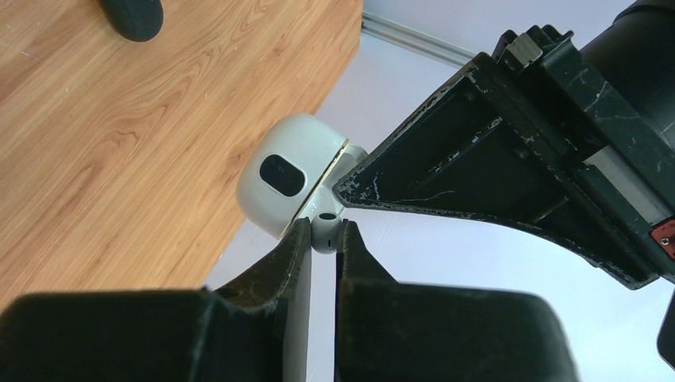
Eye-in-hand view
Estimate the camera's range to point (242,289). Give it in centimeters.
7.7 cm
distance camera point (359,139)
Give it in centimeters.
69.9 cm
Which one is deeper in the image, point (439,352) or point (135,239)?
point (135,239)
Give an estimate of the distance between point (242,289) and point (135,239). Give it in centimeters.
35.7 cm
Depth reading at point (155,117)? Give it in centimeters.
32.1 cm
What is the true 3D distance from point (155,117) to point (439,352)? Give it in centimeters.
35.1 cm
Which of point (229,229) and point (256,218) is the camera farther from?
point (229,229)
